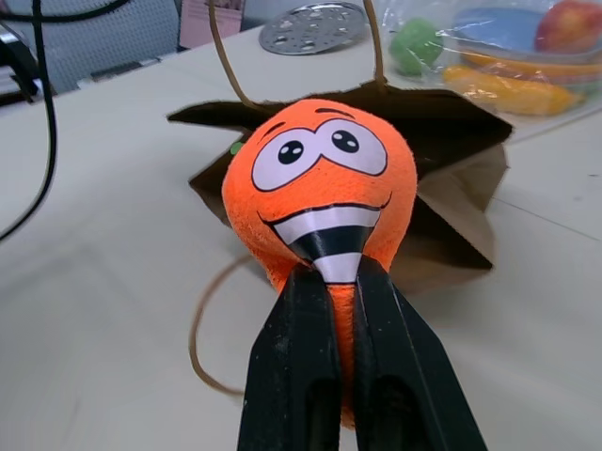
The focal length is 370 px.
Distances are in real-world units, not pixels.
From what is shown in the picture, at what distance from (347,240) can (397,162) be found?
0.034 meters

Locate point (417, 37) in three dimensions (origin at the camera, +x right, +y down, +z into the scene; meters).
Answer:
(0.163, -0.256, 0.498)

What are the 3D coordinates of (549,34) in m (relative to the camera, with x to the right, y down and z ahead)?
(0.313, -0.237, 0.453)

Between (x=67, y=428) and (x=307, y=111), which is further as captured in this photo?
(x=67, y=428)

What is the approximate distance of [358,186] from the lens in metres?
0.092

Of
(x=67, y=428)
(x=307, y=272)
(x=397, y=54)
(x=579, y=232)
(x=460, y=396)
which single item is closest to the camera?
(x=460, y=396)

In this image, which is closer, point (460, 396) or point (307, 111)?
point (460, 396)

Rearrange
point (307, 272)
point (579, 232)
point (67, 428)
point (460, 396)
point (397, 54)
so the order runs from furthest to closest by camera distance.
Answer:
1. point (397, 54)
2. point (579, 232)
3. point (67, 428)
4. point (307, 272)
5. point (460, 396)

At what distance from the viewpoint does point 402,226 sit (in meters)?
0.104

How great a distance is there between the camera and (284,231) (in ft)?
0.299

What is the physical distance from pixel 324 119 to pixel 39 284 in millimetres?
297

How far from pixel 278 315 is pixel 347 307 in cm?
1.5

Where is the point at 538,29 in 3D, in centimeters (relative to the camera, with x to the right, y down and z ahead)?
(30.8, -25.0, 46.7)

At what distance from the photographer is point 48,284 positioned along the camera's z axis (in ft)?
0.971

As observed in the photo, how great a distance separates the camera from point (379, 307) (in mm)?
70

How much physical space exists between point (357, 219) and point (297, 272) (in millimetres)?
19

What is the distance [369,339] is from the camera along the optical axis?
6.4 centimetres

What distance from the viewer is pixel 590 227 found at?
0.986ft

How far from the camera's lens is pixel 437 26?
0.497m

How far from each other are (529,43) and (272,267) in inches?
20.03

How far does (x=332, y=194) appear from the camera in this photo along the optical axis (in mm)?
89

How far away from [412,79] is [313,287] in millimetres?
533

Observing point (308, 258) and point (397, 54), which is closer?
point (308, 258)
